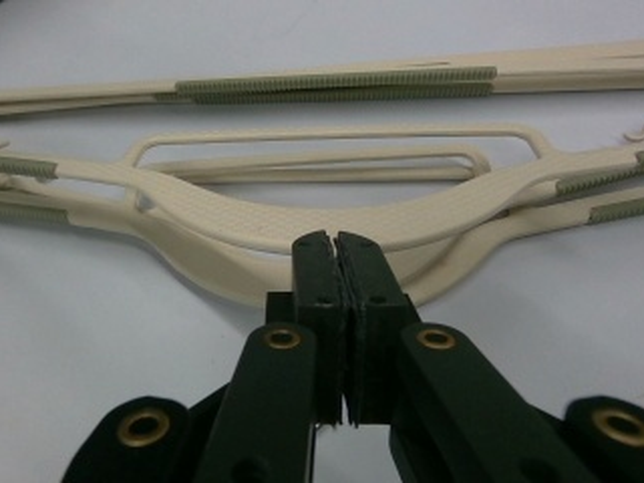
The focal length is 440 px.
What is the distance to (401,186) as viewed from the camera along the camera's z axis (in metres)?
0.194

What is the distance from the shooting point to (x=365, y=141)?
207 mm

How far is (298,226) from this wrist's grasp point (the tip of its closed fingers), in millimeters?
13

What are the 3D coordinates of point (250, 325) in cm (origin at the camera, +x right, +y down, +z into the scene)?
(-2.7, 3.2, 16.4)

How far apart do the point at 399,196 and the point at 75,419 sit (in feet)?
0.498

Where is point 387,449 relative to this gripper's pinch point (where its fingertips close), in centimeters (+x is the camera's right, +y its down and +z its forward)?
(1.9, 6.0, 2.9)

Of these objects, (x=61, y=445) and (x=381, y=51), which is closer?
(x=61, y=445)

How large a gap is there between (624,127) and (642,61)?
4.2 cm

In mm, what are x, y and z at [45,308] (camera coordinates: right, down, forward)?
(-112, 27, 170)

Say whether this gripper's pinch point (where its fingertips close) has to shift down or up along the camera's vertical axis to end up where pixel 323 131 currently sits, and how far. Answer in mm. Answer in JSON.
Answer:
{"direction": "up", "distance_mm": 58}

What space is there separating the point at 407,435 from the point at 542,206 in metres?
0.142

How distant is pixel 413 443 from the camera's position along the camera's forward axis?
0.068 m

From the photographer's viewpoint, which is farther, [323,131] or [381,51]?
[381,51]

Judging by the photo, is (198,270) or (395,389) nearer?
(395,389)

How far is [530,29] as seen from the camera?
242 millimetres

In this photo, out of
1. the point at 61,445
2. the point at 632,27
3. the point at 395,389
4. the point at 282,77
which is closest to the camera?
the point at 395,389

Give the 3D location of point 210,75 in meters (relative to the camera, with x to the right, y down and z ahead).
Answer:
(-0.062, -0.091, 0.236)

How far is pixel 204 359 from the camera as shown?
6.22 inches

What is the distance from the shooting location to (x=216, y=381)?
154 mm

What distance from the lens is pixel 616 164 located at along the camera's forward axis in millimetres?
172

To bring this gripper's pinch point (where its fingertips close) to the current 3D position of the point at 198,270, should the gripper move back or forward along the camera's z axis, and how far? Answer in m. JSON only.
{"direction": "forward", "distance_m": 0.056}

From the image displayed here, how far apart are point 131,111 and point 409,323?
0.206m

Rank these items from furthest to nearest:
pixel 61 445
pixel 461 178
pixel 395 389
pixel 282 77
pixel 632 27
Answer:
pixel 632 27
pixel 282 77
pixel 461 178
pixel 61 445
pixel 395 389

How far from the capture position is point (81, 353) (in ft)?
0.526

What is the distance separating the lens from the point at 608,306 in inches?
6.43

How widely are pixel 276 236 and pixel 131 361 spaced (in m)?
0.089

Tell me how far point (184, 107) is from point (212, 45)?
0.051 metres
